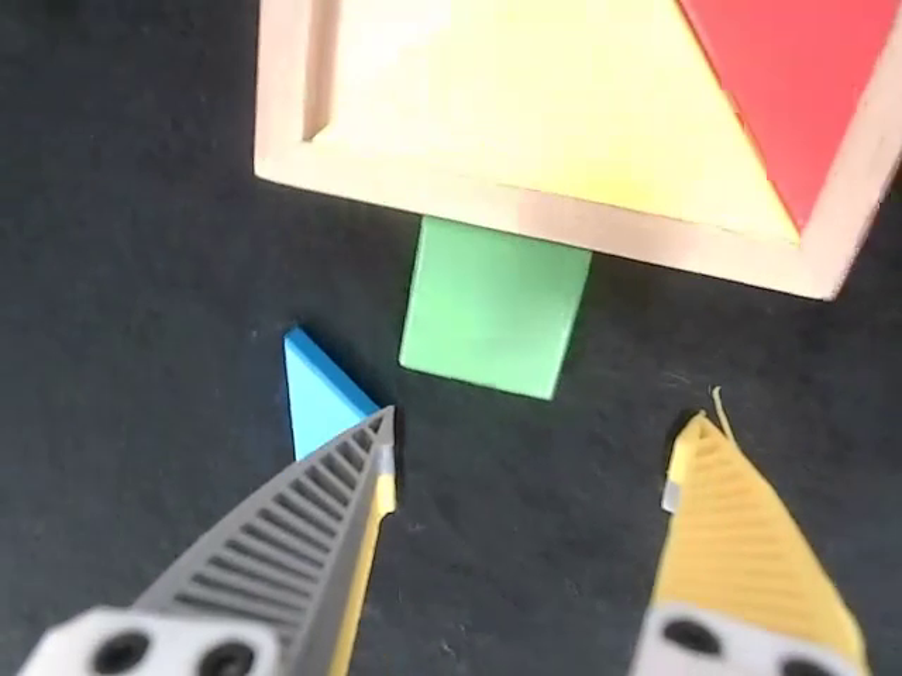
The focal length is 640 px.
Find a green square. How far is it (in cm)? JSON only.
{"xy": [493, 306], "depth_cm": 13.8}
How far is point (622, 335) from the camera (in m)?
0.15
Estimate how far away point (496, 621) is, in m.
0.19
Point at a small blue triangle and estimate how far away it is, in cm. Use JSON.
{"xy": [327, 404], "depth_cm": 15.5}
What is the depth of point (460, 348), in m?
0.14
